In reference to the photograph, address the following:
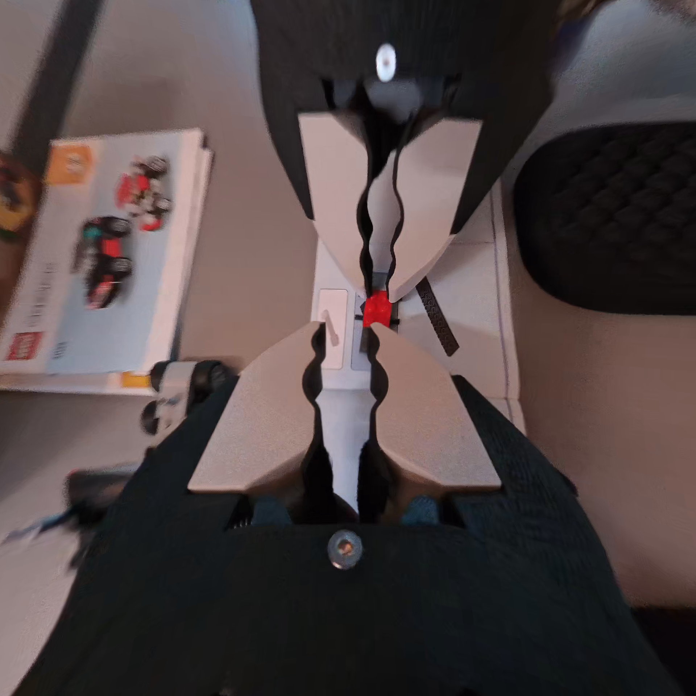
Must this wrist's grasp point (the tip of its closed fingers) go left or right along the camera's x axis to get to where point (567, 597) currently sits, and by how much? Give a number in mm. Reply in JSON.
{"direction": "right", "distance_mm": 36}

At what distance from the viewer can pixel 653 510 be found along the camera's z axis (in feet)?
0.492

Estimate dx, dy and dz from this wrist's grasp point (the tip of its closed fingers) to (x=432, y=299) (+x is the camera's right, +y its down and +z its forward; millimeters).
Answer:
(55, -21, 45)

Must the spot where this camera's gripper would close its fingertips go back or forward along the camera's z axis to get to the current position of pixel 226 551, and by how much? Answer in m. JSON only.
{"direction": "back", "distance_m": 0.094}

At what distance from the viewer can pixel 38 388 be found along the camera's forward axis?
19.5 cm

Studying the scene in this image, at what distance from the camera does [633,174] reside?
0.176 metres

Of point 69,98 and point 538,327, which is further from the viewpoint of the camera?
point 69,98

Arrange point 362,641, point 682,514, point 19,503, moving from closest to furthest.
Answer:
point 362,641
point 682,514
point 19,503

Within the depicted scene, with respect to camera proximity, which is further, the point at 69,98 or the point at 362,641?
the point at 69,98

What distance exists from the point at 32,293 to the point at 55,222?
0.060 meters

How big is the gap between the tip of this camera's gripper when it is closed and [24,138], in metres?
0.352

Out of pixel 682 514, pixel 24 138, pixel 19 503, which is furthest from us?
pixel 24 138

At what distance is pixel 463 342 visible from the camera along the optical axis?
0.590ft

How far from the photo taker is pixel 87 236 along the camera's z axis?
0.728 feet

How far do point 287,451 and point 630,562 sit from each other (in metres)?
0.191

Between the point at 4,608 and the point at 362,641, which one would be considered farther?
the point at 4,608

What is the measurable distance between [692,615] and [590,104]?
1.030 feet

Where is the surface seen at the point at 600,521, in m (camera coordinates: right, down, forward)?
(0.130, 0.089, 0.151)

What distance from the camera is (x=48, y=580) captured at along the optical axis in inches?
6.50

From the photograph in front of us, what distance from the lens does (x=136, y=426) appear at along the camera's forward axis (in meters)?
0.184

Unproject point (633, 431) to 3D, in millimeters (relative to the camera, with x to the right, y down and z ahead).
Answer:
(157, 46, 160)

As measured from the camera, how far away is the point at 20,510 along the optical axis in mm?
176

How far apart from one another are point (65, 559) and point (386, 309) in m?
0.235

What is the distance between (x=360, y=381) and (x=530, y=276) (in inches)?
5.06

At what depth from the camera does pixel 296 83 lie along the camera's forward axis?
3.98 inches

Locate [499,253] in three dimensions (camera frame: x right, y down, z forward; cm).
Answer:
(10.0, -6.2, 19.2)

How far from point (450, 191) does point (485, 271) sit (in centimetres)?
9.1
